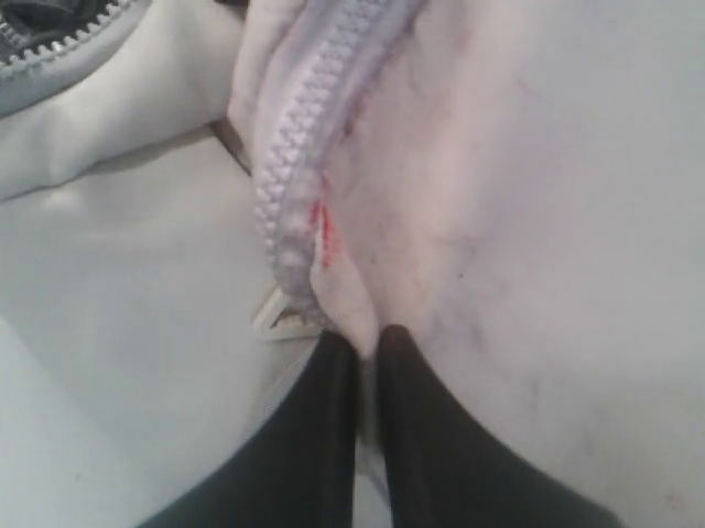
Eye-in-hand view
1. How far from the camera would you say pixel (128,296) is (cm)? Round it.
19
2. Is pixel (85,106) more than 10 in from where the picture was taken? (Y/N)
N
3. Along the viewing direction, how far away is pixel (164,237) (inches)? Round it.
8
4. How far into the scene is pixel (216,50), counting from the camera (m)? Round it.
0.19
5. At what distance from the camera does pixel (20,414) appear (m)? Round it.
0.18
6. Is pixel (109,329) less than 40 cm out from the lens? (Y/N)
Y
